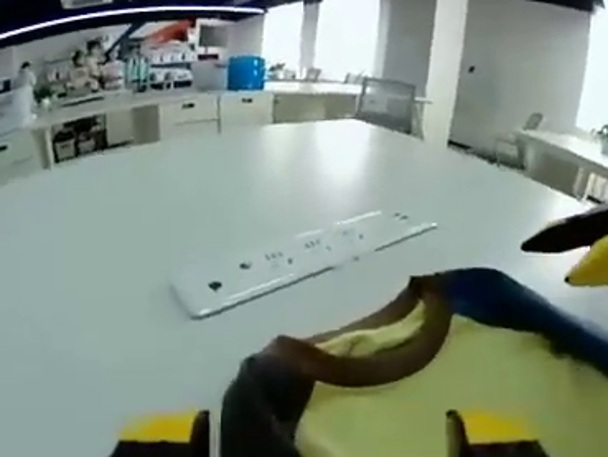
Question: What's the depth of the point at (355, 114) in this frame?
Answer: It's about 2.92m away.

Question: What's the depth of the point at (580, 203) in this frame?
Answer: It's about 0.55m away.

Question: What's the depth of the point at (439, 27) in this frame?
Answer: It's about 3.42m away.

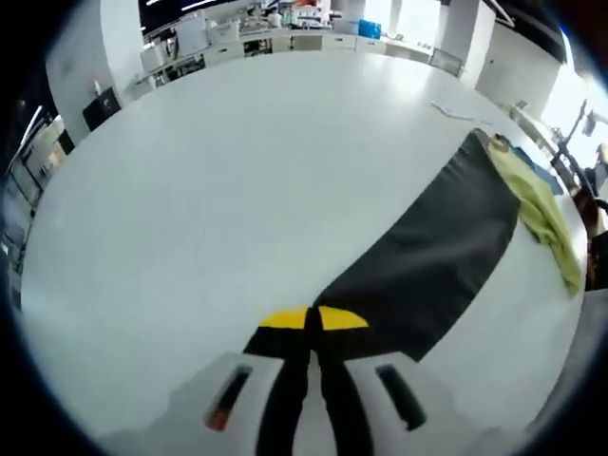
Question: What's the depth of the point at (415, 356) in this frame?
Answer: It's about 0.10m away.

Question: What's the depth of the dark sleeve at (428, 256) in this frame?
Answer: It's about 0.14m away.

Question: What's the depth of the point at (306, 83) in this frame?
Answer: It's about 0.34m away.

